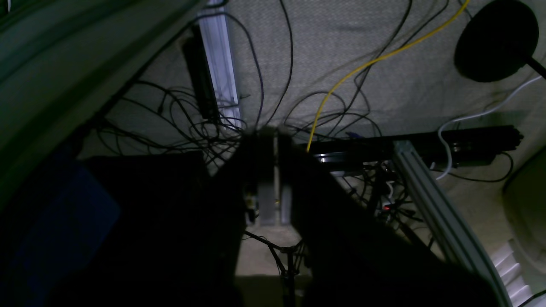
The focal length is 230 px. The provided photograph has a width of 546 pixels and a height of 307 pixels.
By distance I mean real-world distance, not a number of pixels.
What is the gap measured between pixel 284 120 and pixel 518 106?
69.6 centimetres

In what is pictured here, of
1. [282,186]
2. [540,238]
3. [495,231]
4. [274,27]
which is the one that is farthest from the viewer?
[495,231]

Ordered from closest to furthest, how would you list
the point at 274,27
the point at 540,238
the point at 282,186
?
1. the point at 282,186
2. the point at 274,27
3. the point at 540,238

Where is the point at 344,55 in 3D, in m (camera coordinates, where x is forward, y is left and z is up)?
(0.581, -0.175, 0.244)

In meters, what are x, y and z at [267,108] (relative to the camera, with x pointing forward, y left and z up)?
(0.677, 0.017, 0.130)

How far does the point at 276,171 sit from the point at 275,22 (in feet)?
1.735

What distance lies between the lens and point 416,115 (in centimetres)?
69.9

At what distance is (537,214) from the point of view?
75.4cm

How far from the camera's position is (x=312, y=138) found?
74.4cm

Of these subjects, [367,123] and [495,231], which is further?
[495,231]

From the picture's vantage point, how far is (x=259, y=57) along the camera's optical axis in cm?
57.7

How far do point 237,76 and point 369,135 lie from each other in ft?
1.463

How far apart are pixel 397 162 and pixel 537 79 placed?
1.388 ft

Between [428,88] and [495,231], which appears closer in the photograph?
[428,88]

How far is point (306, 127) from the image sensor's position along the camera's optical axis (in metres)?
0.725

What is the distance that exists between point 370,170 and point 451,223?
0.855 ft

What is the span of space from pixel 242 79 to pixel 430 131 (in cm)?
60.6

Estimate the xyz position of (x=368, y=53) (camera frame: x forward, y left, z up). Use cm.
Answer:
(57.9, -23.6, 24.8)

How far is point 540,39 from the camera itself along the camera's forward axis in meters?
0.572

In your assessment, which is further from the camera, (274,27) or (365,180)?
(365,180)

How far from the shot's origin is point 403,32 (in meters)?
0.548

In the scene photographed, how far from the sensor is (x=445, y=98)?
661mm

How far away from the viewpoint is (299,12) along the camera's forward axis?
51.6 centimetres
